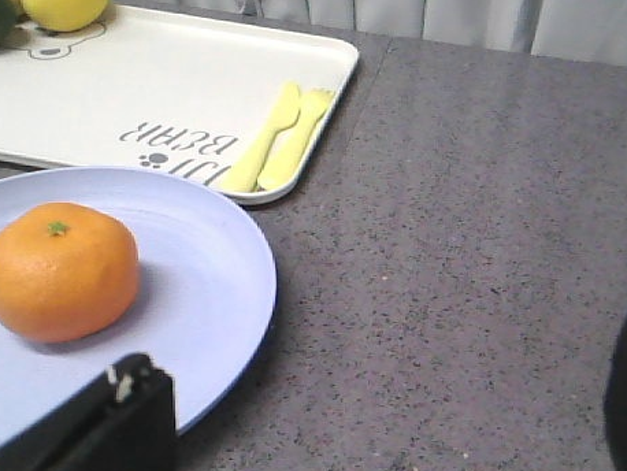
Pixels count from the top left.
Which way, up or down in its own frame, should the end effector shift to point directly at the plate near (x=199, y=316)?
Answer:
For pointing at the plate near (x=199, y=316), the required vertical shift in the gripper frame is down.
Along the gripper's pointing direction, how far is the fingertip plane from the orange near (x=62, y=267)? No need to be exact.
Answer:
About 0.19 m along the axis.
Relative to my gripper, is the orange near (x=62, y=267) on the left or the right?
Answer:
That's left.
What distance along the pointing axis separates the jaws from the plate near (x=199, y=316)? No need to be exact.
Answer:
The plate near (x=199, y=316) is 0.23 m ahead.
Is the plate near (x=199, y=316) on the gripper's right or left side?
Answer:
Should be left.
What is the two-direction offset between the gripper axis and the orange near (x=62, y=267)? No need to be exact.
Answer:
Move the gripper 0.15 m left and 0.07 m down.
